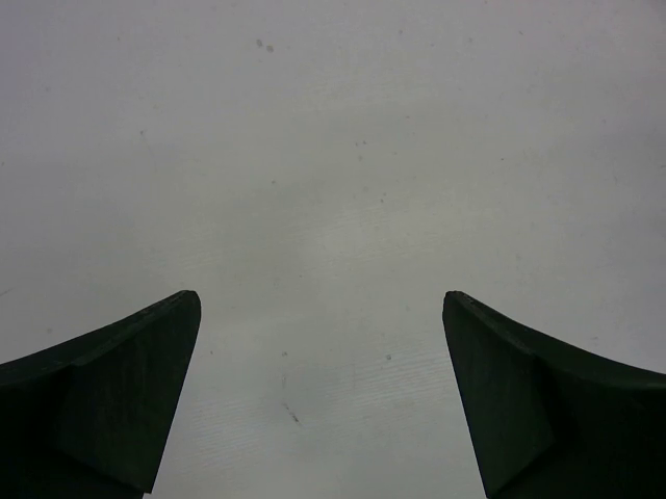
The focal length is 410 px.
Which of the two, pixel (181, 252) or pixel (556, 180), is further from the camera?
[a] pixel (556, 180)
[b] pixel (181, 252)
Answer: [a] pixel (556, 180)
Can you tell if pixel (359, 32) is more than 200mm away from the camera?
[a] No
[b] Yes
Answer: [b] Yes
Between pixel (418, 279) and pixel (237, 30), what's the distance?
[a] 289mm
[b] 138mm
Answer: [a] 289mm
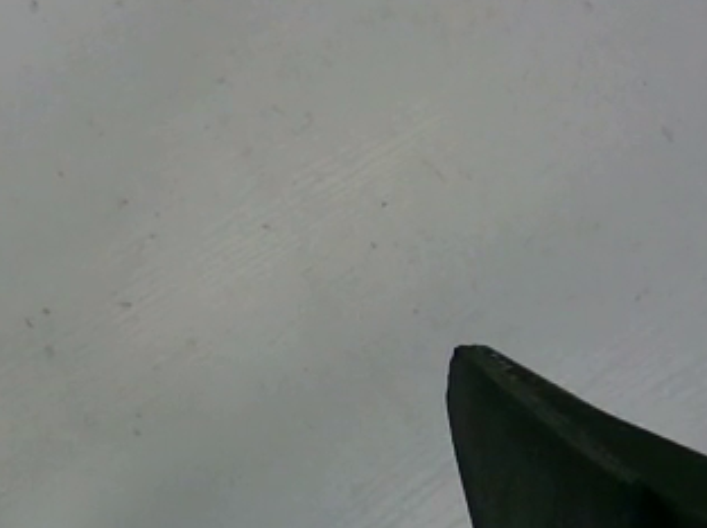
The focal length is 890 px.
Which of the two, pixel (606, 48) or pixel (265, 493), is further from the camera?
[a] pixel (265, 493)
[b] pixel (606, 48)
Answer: [b] pixel (606, 48)
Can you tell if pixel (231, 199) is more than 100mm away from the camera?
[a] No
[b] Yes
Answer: [b] Yes
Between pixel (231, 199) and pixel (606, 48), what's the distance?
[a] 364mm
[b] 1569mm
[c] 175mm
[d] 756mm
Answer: [c] 175mm
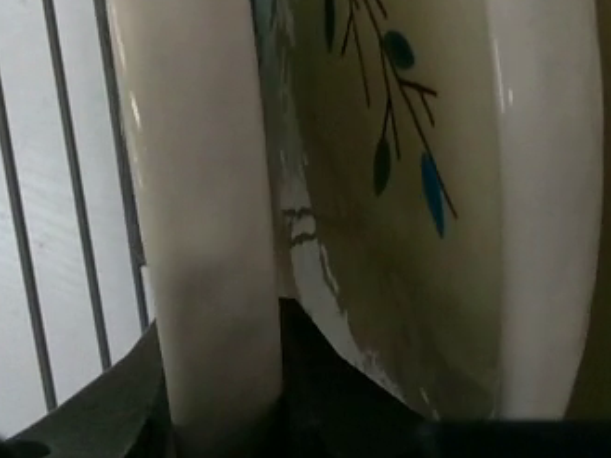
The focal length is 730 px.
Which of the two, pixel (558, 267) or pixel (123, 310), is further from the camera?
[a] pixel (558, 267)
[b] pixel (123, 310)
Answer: [b] pixel (123, 310)
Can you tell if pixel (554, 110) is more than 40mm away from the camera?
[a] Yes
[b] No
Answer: [a] Yes
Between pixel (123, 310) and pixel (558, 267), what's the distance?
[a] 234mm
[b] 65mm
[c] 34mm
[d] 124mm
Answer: [a] 234mm
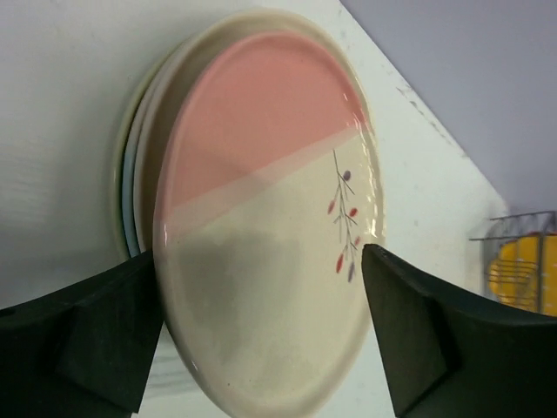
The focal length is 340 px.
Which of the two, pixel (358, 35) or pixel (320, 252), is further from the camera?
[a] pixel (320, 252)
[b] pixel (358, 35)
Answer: [b] pixel (358, 35)
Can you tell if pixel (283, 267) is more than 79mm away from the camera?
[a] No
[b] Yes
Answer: [b] Yes
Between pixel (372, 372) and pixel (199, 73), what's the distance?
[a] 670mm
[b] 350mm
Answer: [b] 350mm
